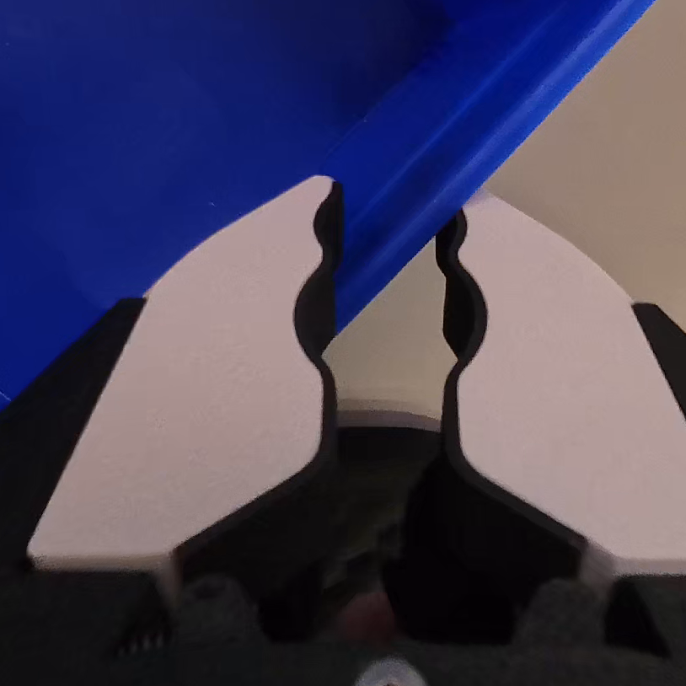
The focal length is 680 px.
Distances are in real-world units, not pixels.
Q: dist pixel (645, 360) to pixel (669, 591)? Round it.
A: Approximately 3 centimetres.
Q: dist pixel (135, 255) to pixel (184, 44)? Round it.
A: Approximately 7 centimetres.
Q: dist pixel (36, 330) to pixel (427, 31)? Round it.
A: Approximately 15 centimetres.
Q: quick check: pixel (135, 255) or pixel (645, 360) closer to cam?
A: Pixel (645, 360).
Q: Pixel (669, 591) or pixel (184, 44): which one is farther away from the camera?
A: Pixel (184, 44).
